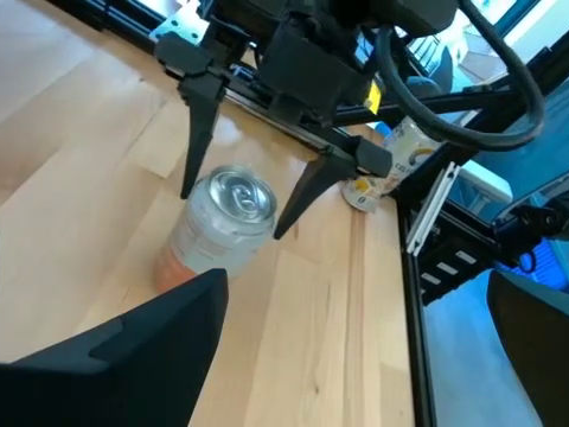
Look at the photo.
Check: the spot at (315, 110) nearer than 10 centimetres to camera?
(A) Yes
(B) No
(B) No
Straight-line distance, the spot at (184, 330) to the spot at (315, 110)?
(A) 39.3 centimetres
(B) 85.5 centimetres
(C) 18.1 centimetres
(C) 18.1 centimetres
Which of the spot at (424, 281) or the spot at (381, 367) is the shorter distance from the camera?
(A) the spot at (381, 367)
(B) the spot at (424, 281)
(A) the spot at (381, 367)
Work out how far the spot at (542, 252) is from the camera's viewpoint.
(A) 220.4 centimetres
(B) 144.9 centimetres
(A) 220.4 centimetres
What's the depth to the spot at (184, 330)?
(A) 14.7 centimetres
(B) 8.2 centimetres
(B) 8.2 centimetres
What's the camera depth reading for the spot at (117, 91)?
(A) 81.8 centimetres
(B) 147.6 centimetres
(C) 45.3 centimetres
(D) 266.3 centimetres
(C) 45.3 centimetres
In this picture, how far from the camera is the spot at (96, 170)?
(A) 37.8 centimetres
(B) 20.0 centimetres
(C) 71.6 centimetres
(A) 37.8 centimetres
